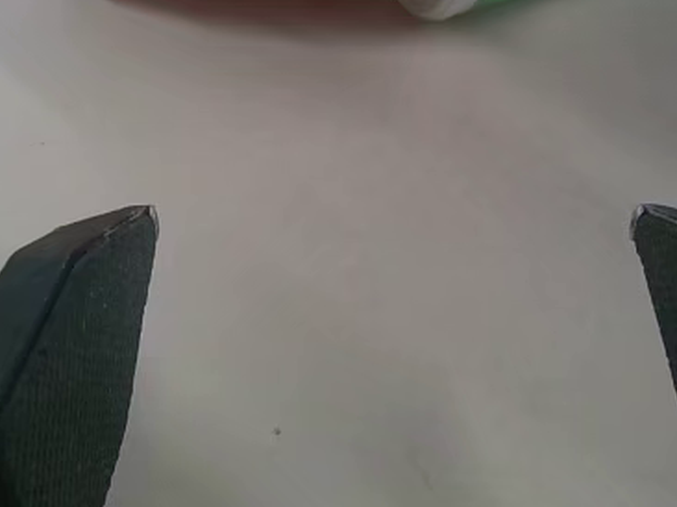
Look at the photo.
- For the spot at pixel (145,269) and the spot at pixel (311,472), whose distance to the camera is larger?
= spot at pixel (311,472)
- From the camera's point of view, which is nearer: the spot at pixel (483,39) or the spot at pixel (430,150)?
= spot at pixel (430,150)
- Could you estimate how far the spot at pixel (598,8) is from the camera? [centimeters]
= 26.6
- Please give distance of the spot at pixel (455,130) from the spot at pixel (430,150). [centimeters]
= 1.3
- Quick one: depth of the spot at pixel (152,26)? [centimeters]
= 23.7
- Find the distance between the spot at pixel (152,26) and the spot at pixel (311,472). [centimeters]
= 16.0
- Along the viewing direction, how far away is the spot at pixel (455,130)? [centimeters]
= 22.1
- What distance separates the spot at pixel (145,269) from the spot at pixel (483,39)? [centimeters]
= 18.5
